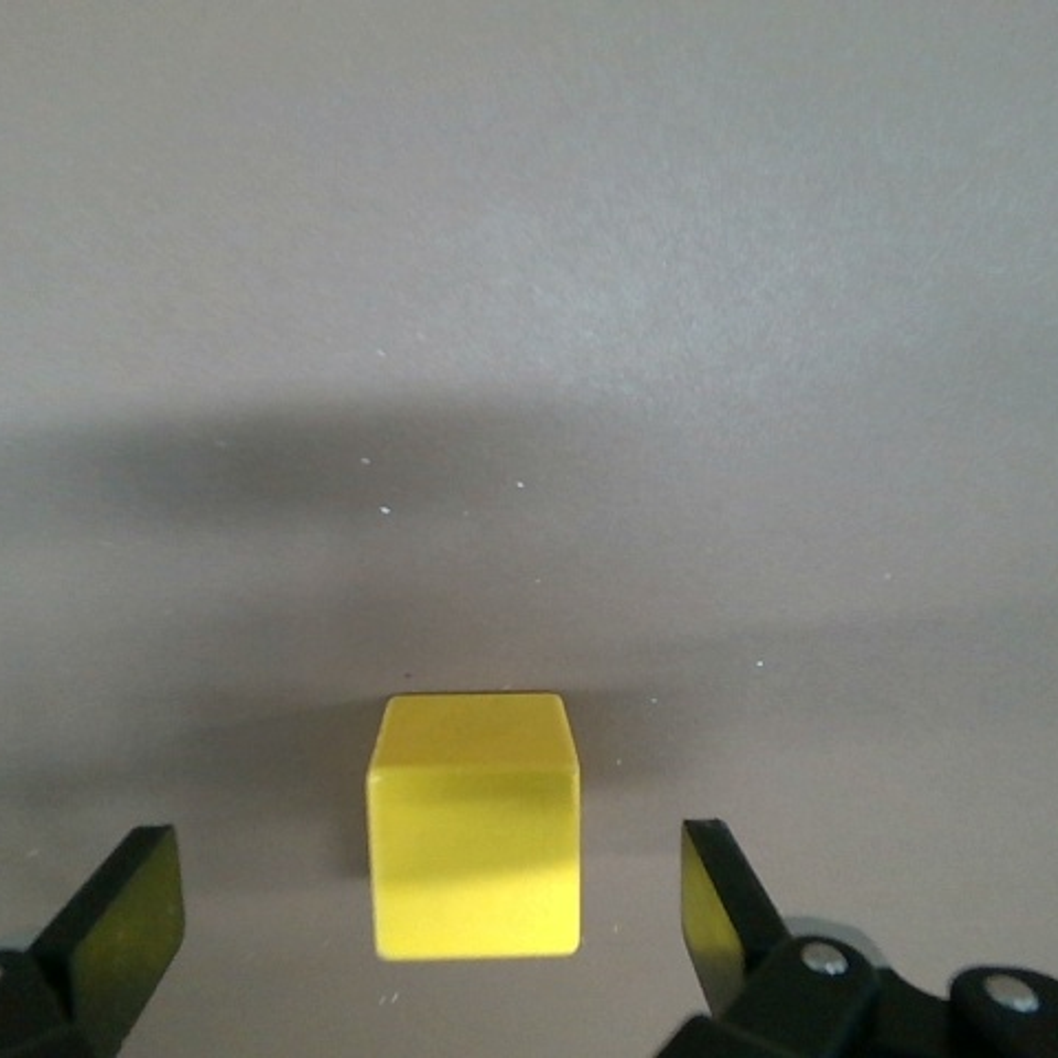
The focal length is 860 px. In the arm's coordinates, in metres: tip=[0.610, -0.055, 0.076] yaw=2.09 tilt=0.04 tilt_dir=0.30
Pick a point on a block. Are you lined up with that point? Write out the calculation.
Block: at (474, 772)
Spot straight below the gripper: (444, 745)
Offset right in the image ≈ 0.008 m
Offset up in the image ≈ -0.004 m
Image right, in the arm's axes = (cos(yaw), sin(yaw)) = (cos(2.09), sin(2.09)) = (-0.496, 0.868)
Image up, in the arm's axes = (-sin(yaw), cos(yaw)) = (-0.868, -0.496)
Move = offset right × image right + offset up × image up = 0.008 × (-0.496, 0.868) + (-0.004) × (-0.868, -0.496) = (0.000, 0.009) m
New position = tip + move = (0.610, -0.055) + (0.000, 0.009) = (0.610, -0.046) m
Distance to move = √(0.000² + 0.009²) = 0.009 m
Lined up (within 0.02 m)? 0.009 < 0.02, so yes
